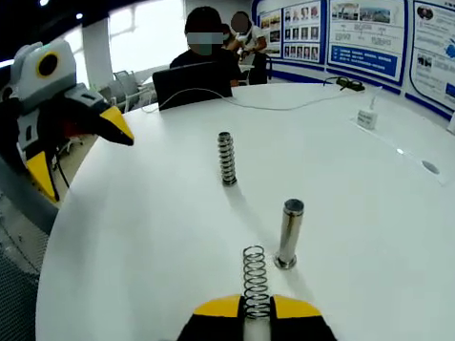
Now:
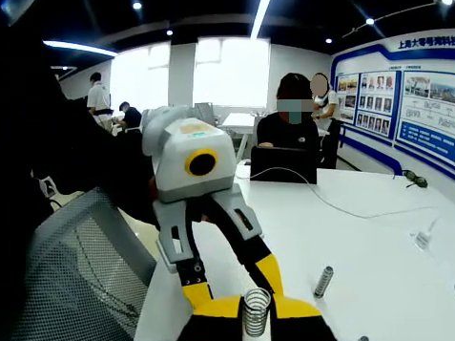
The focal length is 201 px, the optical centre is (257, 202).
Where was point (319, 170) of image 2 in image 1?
[235, 87]
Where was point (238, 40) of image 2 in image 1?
[151, 2]
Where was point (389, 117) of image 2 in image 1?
[318, 44]
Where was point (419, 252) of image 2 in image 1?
[364, 133]
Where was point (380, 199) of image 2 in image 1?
[307, 97]
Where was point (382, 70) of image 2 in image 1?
[306, 1]
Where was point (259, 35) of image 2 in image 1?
out of view
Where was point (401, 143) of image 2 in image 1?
[333, 66]
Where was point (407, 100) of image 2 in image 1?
[335, 25]
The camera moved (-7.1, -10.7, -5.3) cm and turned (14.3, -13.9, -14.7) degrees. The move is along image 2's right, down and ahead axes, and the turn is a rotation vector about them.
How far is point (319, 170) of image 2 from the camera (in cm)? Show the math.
Same point in image 1: (235, 87)
Lens distortion: too large to triangulate
Estimated depth ≈ 79.4 cm
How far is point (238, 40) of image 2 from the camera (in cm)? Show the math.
Same point in image 1: (151, 2)
Lens distortion: too large to triangulate
Estimated depth ≈ 343.4 cm
